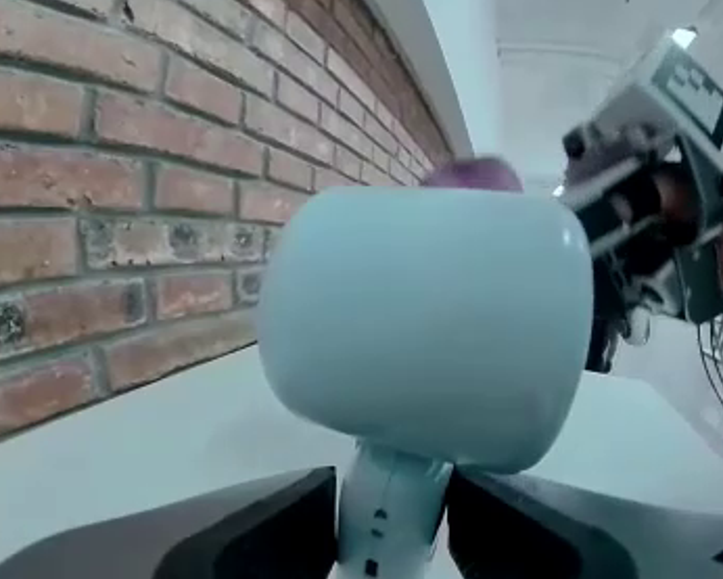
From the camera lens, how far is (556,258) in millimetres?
57

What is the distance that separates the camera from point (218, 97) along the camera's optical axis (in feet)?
1.13

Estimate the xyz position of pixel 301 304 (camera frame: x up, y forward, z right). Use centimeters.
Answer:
(-0.3, 6.9, -1.3)

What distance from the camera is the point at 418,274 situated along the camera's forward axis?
2.45 inches

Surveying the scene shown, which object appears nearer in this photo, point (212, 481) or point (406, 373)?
point (406, 373)

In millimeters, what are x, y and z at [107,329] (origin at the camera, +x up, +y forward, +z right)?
(-34, 262, -245)

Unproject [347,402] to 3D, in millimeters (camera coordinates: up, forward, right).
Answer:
(-25, 67, -3)

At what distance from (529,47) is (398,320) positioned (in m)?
3.79

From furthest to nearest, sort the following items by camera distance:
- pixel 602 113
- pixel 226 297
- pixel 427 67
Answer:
pixel 427 67 > pixel 226 297 > pixel 602 113

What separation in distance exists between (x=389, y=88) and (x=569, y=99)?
336.7 centimetres

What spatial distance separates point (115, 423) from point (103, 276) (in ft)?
0.44

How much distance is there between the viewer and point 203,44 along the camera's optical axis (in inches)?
12.05

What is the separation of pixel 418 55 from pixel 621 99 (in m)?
0.82

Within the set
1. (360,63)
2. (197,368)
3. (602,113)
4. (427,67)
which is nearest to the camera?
(602,113)

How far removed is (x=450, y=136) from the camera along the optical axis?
1.36 m

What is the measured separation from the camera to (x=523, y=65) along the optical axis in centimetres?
267.5

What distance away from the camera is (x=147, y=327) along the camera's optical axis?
0.30 metres

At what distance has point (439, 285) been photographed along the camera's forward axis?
61mm

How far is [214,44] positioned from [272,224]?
0.26 metres

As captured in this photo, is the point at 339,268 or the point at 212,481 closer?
the point at 339,268

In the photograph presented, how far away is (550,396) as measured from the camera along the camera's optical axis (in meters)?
0.06

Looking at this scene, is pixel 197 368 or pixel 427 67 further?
pixel 427 67

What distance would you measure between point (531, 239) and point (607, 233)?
0.327 feet
